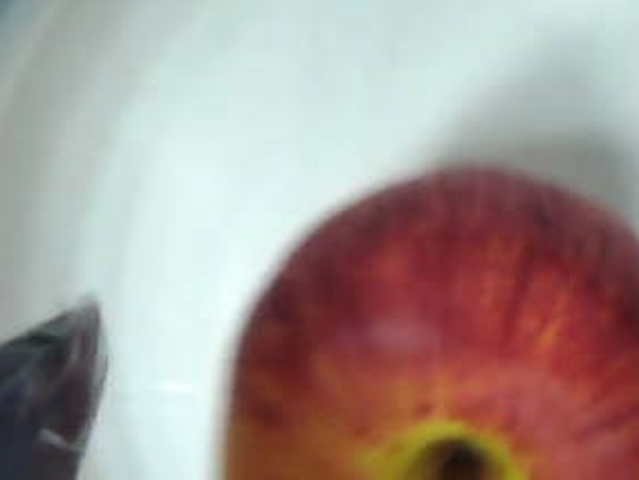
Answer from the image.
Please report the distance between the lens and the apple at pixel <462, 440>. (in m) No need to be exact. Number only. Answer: 0.13
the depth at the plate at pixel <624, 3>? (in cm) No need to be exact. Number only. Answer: 17
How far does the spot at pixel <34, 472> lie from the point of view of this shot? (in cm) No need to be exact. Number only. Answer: 12
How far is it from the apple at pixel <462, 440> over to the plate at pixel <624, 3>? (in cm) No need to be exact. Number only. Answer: 8
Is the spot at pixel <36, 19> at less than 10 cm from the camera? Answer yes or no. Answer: no
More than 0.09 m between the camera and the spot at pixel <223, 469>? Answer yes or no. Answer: yes
